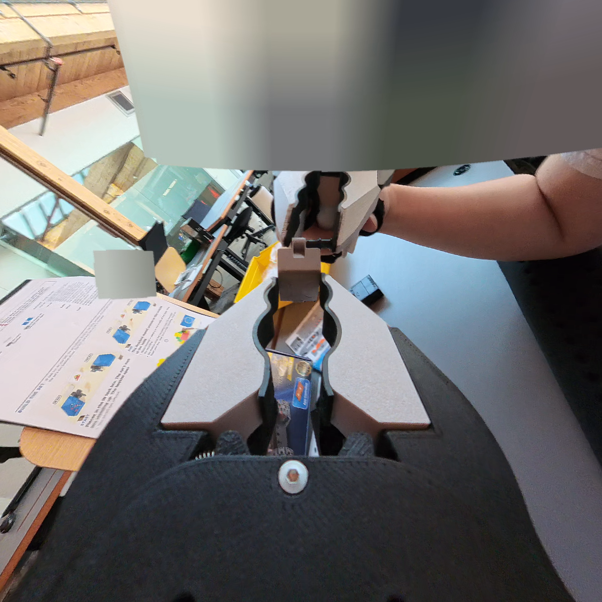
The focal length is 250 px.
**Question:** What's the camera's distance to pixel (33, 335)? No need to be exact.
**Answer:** 43 centimeters

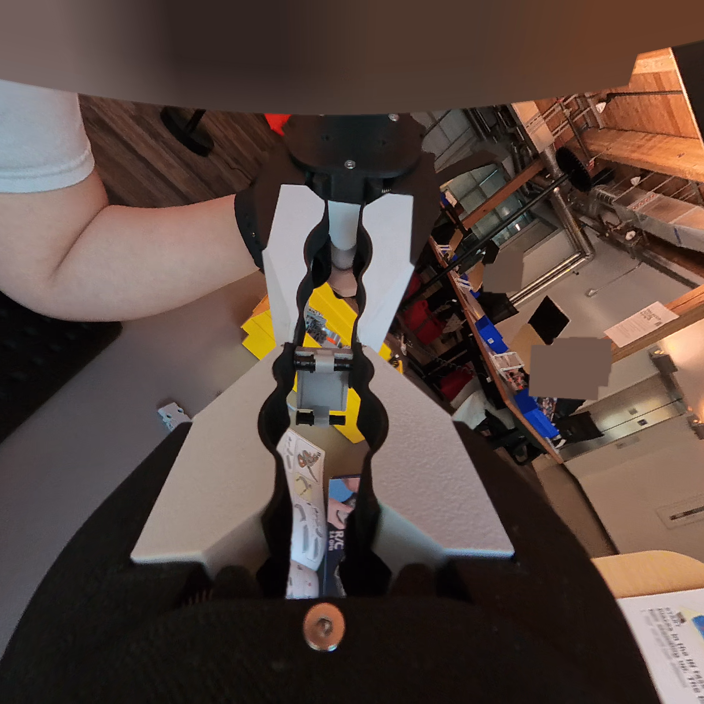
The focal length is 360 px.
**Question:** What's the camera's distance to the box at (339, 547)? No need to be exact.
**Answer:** 39 centimeters

